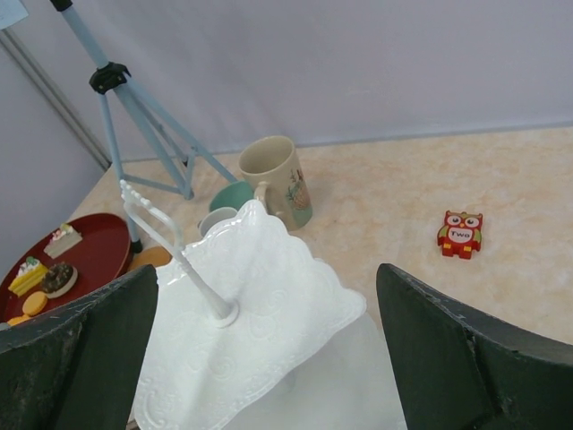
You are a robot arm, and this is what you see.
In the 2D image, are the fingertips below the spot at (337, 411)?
no
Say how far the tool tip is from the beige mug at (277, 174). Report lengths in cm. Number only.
42.4
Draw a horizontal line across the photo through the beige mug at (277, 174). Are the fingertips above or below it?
below
